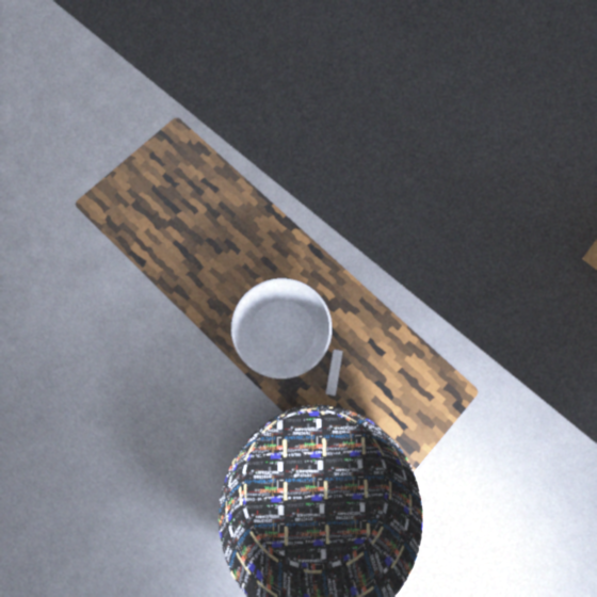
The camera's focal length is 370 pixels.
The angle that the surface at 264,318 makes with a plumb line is 90 deg.
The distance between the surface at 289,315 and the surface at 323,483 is 250mm.
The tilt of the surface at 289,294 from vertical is 19 deg.
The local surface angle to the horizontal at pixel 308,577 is 76 deg.
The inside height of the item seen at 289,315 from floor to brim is 60mm.
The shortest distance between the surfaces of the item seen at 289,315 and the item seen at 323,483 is 40mm.
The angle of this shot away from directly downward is 11 deg.
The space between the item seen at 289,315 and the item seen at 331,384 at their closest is 26mm.
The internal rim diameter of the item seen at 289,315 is 133mm.
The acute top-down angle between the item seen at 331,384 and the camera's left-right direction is 79 deg.
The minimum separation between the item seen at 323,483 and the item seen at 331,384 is 22mm.
